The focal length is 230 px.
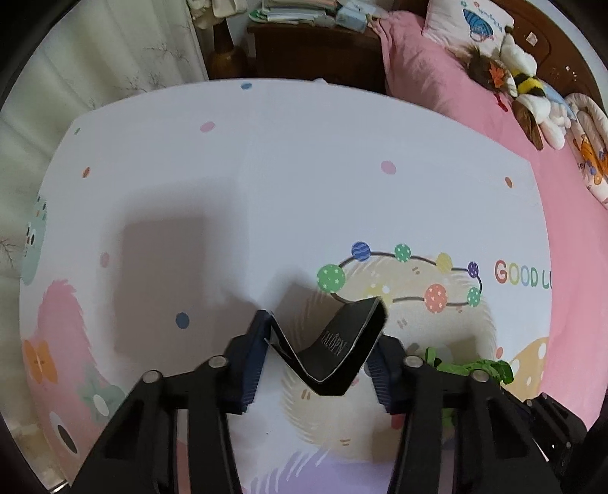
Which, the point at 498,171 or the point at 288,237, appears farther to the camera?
the point at 498,171

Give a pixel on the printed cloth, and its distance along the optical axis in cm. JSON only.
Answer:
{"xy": [304, 171], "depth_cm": 14.9}

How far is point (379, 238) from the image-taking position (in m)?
0.142

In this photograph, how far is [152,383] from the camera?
0.062 metres

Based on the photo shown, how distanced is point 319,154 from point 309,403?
0.530 ft

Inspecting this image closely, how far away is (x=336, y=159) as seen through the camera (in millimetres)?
152

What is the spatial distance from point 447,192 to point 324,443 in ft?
0.648

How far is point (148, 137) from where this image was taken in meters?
0.151

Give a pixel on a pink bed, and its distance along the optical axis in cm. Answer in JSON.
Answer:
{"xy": [437, 84], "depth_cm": 38.0}

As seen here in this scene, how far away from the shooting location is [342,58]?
0.585 m

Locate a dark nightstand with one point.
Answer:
[315,53]

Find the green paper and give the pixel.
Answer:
(475, 367)

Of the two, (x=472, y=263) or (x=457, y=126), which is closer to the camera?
(x=472, y=263)

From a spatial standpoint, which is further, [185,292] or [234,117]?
[234,117]

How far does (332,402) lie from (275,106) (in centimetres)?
21.6

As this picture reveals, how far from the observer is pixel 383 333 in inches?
5.14

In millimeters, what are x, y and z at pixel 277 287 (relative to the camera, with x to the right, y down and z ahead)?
(-19, 16, 133)

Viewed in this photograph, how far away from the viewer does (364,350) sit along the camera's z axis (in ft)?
0.271

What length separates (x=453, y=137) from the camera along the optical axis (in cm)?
16.8

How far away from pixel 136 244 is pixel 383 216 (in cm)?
17.2

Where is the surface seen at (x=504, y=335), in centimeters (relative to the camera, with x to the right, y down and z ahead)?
(15.8, 6.2, 13.4)
